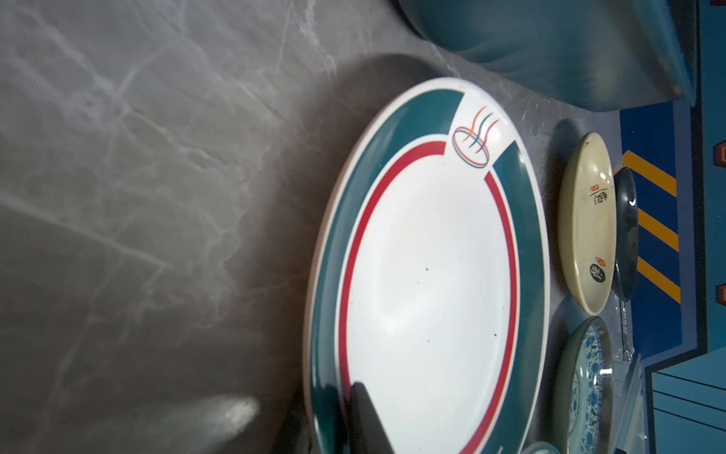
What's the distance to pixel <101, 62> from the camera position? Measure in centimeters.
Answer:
6.1
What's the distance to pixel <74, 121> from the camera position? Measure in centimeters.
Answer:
5.7
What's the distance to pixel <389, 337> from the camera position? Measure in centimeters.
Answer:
11.8
